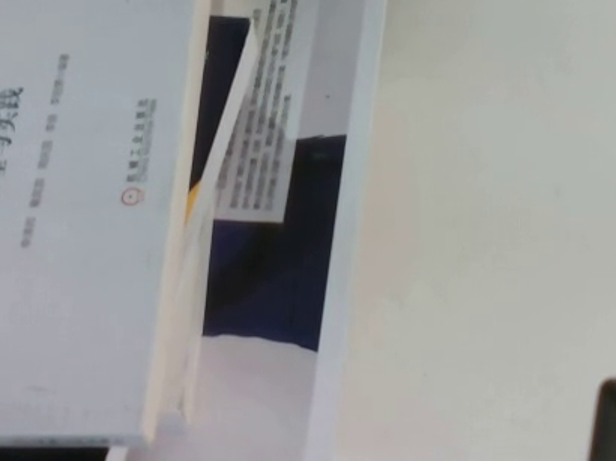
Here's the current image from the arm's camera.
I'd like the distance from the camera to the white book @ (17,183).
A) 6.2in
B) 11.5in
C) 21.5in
B
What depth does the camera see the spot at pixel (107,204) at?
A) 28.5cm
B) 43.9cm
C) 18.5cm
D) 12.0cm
A
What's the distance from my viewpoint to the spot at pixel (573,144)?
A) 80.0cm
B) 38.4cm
B
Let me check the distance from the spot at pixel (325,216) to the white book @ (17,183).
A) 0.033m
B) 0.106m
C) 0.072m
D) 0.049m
B
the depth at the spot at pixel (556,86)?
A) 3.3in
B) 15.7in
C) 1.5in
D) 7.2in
B
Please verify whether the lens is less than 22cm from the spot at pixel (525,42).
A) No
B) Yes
A
